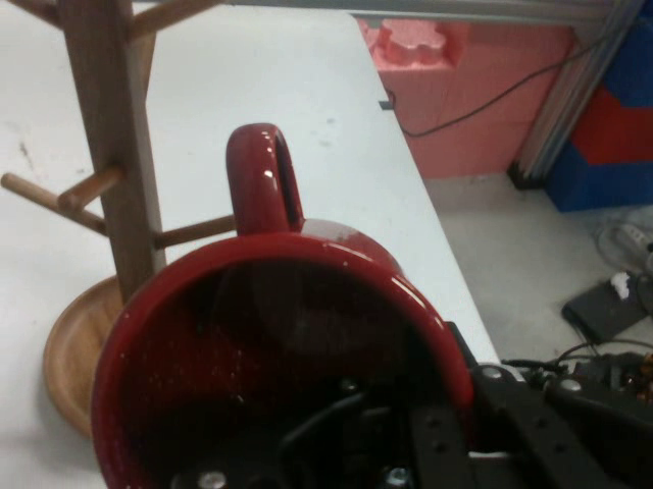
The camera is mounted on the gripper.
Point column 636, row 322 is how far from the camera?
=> 126 cm
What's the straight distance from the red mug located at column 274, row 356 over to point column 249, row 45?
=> 62 cm
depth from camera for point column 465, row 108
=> 131 cm
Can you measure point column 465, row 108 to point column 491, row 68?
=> 10 cm
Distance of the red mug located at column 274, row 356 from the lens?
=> 19 cm
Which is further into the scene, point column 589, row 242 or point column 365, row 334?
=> point column 589, row 242
